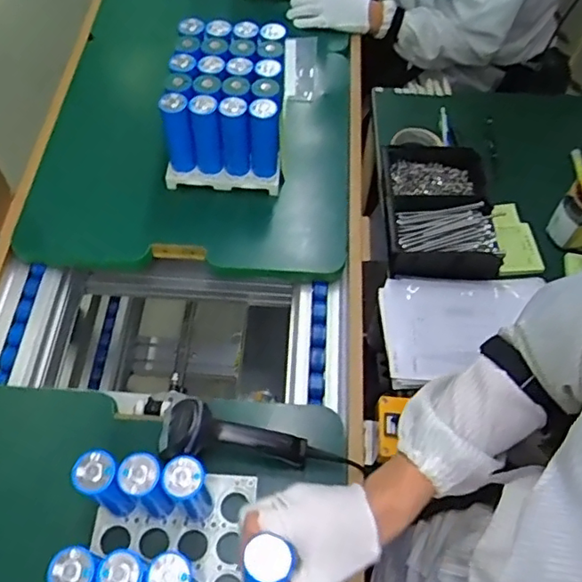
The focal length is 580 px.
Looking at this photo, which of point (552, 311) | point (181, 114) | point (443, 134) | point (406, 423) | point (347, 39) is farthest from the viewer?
point (347, 39)

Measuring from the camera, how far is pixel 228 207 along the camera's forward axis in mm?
941

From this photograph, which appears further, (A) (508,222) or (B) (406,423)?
(A) (508,222)

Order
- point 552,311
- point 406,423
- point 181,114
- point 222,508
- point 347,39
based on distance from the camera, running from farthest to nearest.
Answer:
1. point 347,39
2. point 181,114
3. point 222,508
4. point 406,423
5. point 552,311

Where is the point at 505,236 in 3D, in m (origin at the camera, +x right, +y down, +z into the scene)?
(0.333, -0.085, 0.906)

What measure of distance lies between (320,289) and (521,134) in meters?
0.491

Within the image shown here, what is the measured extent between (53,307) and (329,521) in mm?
586

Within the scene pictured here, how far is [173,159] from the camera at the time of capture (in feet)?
2.998

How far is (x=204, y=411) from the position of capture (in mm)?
681

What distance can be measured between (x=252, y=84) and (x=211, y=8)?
62.1 cm

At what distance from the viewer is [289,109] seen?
1037mm

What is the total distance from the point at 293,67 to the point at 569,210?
0.541m

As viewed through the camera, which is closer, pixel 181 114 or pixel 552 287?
pixel 552 287

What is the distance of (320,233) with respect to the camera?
0.869 m

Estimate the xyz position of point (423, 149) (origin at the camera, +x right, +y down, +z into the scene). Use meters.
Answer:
(0.215, -0.229, 0.948)

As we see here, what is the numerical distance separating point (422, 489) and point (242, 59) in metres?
0.659

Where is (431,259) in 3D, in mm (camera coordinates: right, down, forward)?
(205, -46, 853)

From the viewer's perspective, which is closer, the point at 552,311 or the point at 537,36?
the point at 552,311

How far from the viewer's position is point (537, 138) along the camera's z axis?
1.037 meters

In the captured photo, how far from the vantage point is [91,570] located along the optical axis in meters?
0.512

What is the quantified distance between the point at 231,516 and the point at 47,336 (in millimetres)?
396

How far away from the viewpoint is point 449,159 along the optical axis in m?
0.949

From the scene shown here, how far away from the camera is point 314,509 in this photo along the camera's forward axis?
0.480 m
